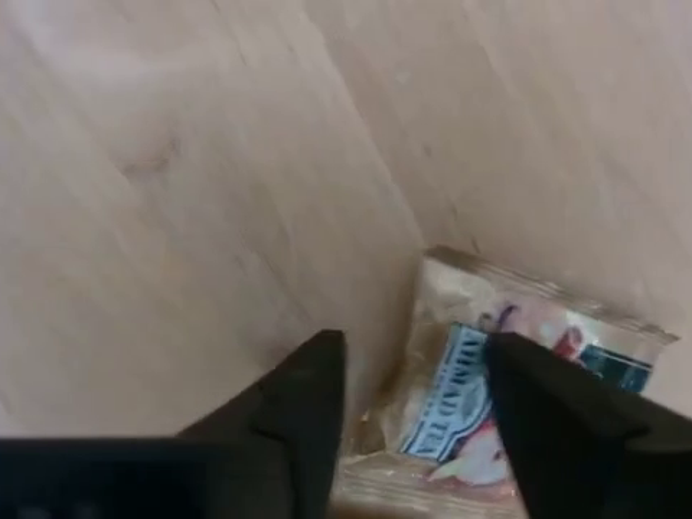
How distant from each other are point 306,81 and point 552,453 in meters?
0.068

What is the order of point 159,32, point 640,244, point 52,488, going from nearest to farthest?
1. point 52,488
2. point 159,32
3. point 640,244

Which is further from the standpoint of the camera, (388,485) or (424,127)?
(388,485)

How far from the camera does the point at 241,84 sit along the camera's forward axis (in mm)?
62

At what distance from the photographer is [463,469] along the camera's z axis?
9.9cm

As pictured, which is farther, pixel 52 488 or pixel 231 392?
pixel 231 392

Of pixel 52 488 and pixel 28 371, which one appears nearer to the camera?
pixel 52 488

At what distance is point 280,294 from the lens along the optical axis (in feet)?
0.242

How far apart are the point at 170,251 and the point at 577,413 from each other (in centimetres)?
6.3

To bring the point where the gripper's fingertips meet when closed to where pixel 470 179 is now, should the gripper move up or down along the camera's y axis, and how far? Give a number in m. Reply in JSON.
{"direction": "up", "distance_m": 0.032}

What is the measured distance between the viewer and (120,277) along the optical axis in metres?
0.068

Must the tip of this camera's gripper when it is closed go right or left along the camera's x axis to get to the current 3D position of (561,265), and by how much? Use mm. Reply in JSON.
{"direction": "right", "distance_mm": 23}

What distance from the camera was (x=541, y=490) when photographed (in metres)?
0.077

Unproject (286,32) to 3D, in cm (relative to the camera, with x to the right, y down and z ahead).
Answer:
(-0.8, -3.0, 6.1)

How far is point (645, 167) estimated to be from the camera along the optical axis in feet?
0.258

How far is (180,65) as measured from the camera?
6.0 centimetres

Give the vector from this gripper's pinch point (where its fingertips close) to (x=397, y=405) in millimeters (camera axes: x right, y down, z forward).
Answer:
(-6, 9, -19)

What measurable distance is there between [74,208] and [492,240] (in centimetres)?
6.2

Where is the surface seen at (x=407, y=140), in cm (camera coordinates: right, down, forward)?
(0.9, -1.8, 6.9)

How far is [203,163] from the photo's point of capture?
0.065 metres

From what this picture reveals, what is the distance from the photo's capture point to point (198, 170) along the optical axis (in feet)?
0.214

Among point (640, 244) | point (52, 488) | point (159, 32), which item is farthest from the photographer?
point (640, 244)

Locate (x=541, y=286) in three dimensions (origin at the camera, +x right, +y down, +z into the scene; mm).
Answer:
(36, 5, 85)

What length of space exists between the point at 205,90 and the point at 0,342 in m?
0.044

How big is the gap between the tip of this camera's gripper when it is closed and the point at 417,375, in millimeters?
21

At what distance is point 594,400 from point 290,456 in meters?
0.045

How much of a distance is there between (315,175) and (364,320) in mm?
26
